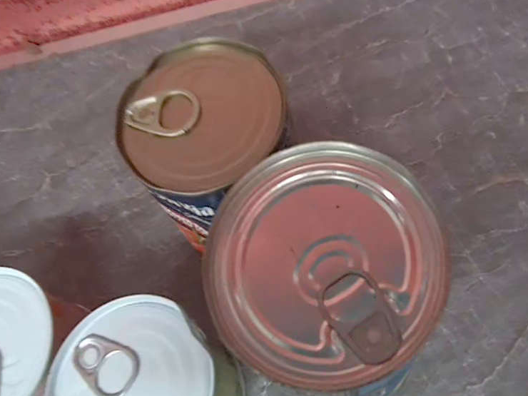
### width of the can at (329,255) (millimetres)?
85

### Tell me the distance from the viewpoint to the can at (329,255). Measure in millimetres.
170

